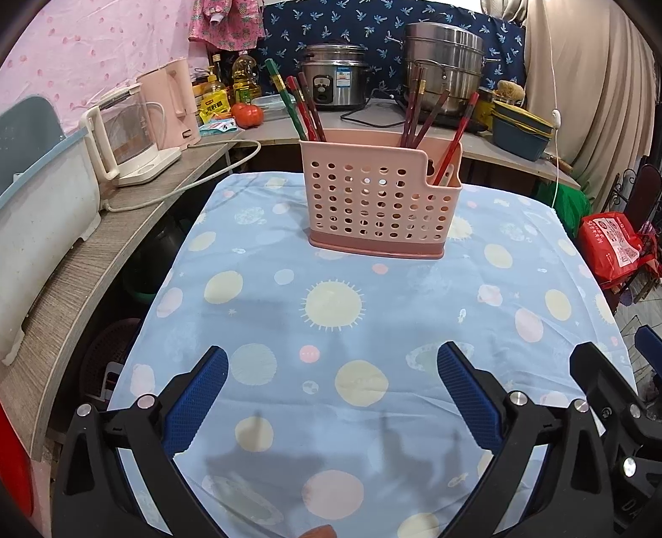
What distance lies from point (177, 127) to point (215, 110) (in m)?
0.276

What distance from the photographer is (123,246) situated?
0.925ft

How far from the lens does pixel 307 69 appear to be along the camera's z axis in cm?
71.3

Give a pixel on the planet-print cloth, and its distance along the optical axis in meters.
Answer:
(330,308), 0.284 meters

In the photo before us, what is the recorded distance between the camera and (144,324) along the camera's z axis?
27.9 cm

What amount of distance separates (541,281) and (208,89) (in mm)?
1047

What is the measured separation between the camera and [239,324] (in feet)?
0.887

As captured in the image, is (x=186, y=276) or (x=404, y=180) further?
(x=186, y=276)

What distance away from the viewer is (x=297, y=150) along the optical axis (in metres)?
0.705

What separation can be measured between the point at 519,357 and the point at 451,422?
4.47 inches

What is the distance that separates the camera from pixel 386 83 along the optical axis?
3.128ft

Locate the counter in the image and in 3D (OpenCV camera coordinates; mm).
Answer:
[380, 113], at (179, -555, 801)

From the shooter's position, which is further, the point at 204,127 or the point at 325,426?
the point at 204,127

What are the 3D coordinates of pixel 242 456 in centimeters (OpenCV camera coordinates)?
(-7.7, 16.2, 17.3)

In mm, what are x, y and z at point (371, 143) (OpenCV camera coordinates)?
(50, -156, 296)

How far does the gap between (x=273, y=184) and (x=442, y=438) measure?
0.488 meters

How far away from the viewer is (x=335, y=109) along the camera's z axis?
813 millimetres

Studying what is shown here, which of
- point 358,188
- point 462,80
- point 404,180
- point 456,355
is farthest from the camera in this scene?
point 462,80

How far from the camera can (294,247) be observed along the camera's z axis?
35.5 centimetres
